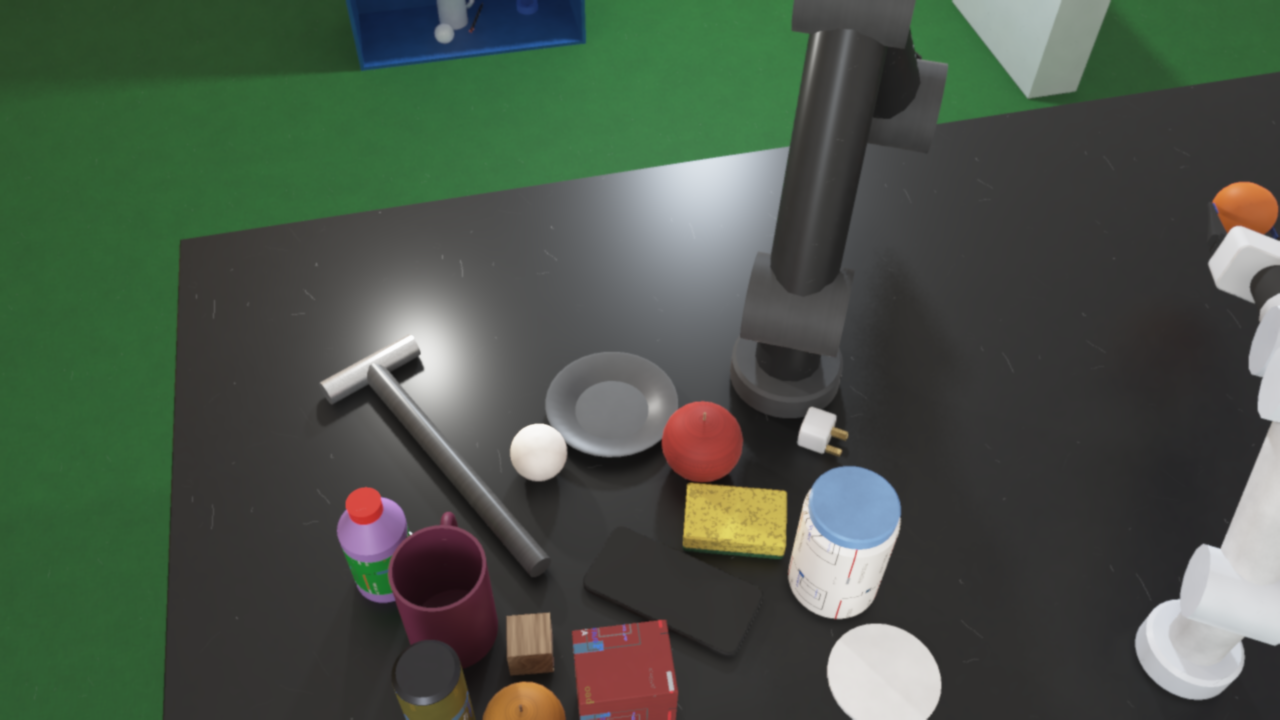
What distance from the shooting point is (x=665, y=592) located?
3.333 ft

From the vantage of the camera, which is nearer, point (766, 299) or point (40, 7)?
point (766, 299)

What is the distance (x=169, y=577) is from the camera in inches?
40.54

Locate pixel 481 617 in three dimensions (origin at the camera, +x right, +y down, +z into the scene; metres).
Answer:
(-0.137, 0.222, 0.935)

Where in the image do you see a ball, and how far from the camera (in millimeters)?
[538, 452], 1064 millimeters

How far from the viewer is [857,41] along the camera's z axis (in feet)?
3.047

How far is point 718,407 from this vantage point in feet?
3.550

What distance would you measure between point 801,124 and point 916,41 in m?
1.885

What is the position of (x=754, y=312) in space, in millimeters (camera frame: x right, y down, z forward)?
(113, -47, 1072)

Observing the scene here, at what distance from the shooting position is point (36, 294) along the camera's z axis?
211.4 cm

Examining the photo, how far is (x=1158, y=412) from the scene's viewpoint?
117.0 centimetres

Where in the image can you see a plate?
[611, 404]

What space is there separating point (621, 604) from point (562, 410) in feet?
0.763

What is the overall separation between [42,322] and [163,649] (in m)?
0.783

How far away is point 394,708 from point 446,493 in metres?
0.224

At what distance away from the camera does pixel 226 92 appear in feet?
8.317

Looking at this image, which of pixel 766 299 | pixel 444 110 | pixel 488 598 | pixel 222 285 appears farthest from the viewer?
pixel 444 110

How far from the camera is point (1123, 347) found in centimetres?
122.9

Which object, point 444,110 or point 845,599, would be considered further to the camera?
point 444,110
